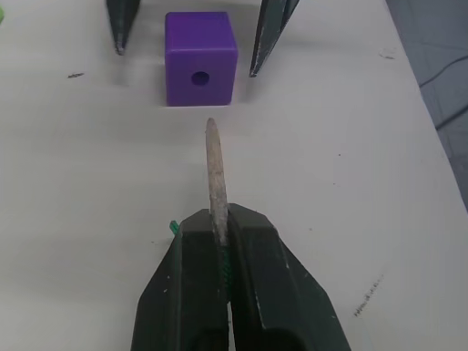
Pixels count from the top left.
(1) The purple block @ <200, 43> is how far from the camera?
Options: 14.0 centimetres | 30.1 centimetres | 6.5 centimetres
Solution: 14.0 centimetres
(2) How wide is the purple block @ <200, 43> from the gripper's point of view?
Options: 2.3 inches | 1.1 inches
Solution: 1.1 inches
